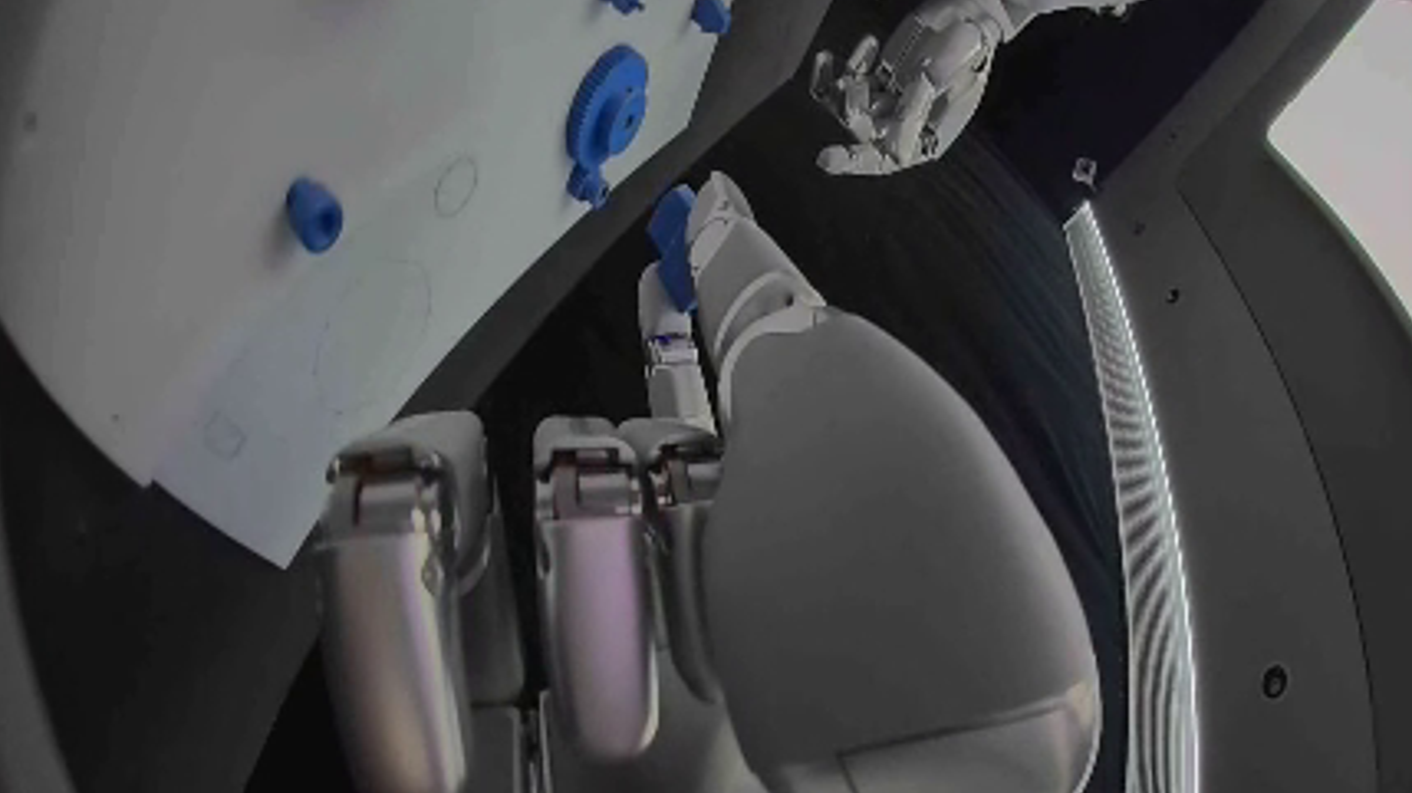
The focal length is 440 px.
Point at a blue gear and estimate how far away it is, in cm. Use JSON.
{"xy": [610, 103], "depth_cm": 21.5}
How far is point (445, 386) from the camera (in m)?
0.230
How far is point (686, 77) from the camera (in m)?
0.322
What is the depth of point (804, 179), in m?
1.116
